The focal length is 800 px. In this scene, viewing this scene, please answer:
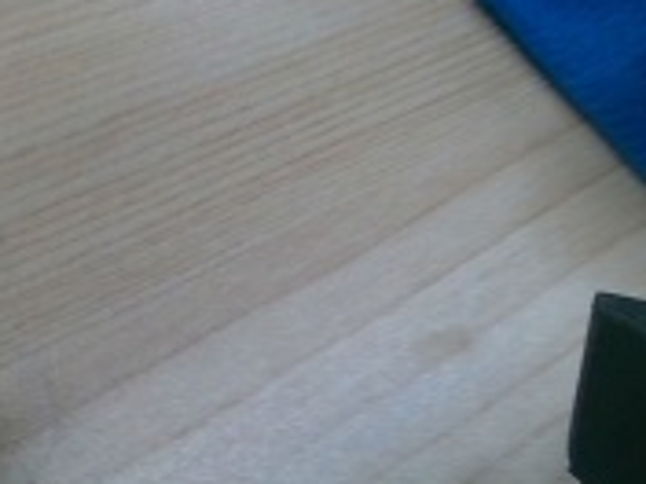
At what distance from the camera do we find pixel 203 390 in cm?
11.5

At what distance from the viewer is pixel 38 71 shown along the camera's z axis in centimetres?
14.2

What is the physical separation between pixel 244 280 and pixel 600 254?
5.8 centimetres

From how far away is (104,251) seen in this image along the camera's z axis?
4.90 inches

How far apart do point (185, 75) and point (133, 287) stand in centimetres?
4.6

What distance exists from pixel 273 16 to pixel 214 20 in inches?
0.45

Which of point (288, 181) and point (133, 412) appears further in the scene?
point (288, 181)

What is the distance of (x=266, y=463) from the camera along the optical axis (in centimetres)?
11.1

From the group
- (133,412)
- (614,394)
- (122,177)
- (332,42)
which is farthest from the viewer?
(332,42)

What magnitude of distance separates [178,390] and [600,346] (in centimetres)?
5.6

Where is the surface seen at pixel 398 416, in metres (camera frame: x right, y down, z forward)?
(0.010, 0.025, 0.119)

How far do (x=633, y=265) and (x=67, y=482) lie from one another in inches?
3.75

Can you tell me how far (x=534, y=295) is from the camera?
0.440 ft

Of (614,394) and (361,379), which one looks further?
(361,379)

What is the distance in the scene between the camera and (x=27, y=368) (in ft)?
0.366

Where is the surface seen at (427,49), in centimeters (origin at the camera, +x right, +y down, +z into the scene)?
(1.9, -3.6, 15.9)

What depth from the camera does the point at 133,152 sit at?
0.136m

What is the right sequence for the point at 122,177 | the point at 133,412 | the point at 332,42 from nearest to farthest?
the point at 133,412 < the point at 122,177 < the point at 332,42

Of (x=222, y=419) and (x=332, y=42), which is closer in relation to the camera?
(x=222, y=419)

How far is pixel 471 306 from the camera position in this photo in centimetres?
13.1

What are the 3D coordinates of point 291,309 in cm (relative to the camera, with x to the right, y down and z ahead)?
(-0.5, 1.1, 12.5)

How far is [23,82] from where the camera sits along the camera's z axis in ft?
0.459

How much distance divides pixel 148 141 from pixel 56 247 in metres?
0.026
